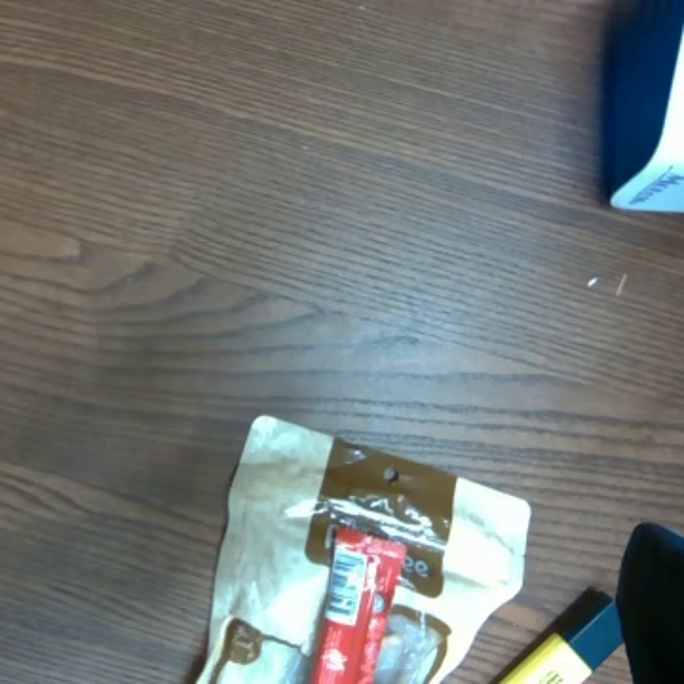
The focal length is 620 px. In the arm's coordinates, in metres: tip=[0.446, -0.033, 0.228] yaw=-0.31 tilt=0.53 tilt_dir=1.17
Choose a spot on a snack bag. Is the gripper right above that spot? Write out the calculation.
Snack bag: at (318, 485)
Spot straight below the gripper: (254, 438)
Gap right in the picture ≈ 0.032 m
Gap up in the picture ≈ -0.022 m
Picture right, in the arm's axes = (cos(yaw), sin(yaw)) = (cos(-0.31), sin(-0.31)) = (0.952, -0.305)
Picture up, in the arm's axes = (-sin(yaw), cos(yaw)) = (0.305, 0.952)
Move = gap right · picture right + gap up · picture up = 0.032 · (0.952, -0.305) + (-0.022) · (0.305, 0.952) = (0.024, -0.031) m
Goal = tip + move = (0.446, -0.033) + (0.024, -0.031) = (0.470, -0.064) m
Length of the move = √(0.024² + (-0.031)²) = 0.039 m
Lined up (within 0.02 m)? 0.039 ≥ 0.02, so no
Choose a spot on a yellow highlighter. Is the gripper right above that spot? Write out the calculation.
Yellow highlighter: at (574, 648)
Spot straight below the gripper: (254, 438)
Gap right in the picture ≈ 0.165 m
Gap up in the picture ≈ -0.105 m
Picture right, in the arm's axes = (cos(yaw), sin(yaw)) = (cos(-0.31), sin(-0.31)) = (0.952, -0.305)
Picture up, in the arm's axes = (-sin(yaw), cos(yaw)) = (0.305, 0.952)
Move = gap right · picture right + gap up · picture up = 0.165 · (0.952, -0.305) + (-0.105) · (0.305, 0.952) = (0.125, -0.150) m
Goal = tip + move = (0.446, -0.033) + (0.125, -0.150) = (0.571, -0.183) m
Length of the move = √(0.125² + (-0.150)²) = 0.195 m
Lined up (within 0.02 m)? 0.195 ≥ 0.02, so no
